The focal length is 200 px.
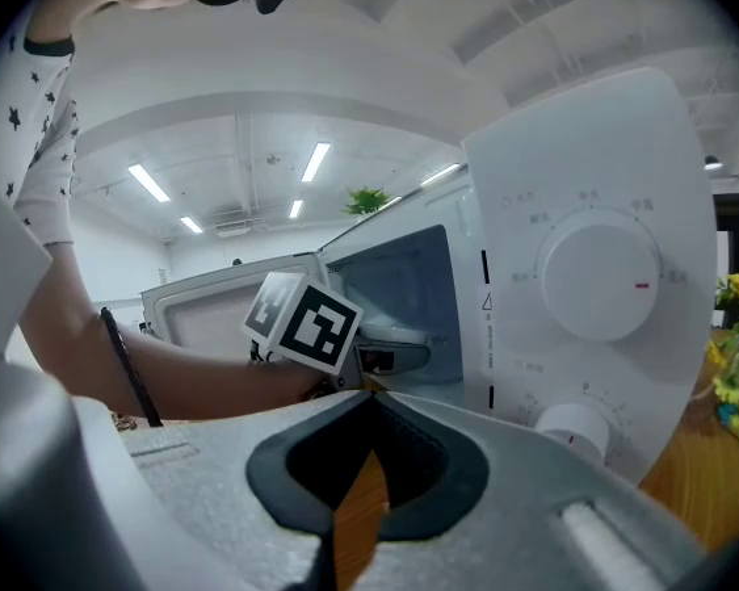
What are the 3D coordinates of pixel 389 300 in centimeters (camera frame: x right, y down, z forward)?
(4.8, 1.1, 48.2)

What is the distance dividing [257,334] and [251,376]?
0.182 feet

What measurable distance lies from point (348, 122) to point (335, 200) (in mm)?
2503

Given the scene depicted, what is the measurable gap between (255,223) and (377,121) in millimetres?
4610

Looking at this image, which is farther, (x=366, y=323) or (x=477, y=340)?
(x=366, y=323)

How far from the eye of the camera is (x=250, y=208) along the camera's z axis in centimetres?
428.3

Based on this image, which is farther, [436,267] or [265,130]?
[265,130]

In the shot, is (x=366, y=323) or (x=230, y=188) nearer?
(x=366, y=323)

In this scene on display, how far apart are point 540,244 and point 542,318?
0.031 meters

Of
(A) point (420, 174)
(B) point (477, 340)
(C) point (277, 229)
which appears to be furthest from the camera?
(C) point (277, 229)

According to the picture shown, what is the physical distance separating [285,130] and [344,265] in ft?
11.276

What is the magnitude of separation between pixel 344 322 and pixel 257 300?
83 millimetres

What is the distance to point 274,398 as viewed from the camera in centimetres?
16.5

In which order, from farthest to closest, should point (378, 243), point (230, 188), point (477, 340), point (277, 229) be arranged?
point (277, 229)
point (230, 188)
point (378, 243)
point (477, 340)

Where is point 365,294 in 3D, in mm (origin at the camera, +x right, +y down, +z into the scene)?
(-9, -1, 443)

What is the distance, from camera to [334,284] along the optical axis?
0.386m

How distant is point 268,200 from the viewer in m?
4.234

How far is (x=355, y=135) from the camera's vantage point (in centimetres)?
287.7

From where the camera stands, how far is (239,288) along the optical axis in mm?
322

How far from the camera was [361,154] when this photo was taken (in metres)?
3.414

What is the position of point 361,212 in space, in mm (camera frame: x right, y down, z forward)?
(-16, -165, 376)

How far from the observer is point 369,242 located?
8.88 inches

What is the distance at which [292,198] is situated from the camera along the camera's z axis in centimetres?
448.6
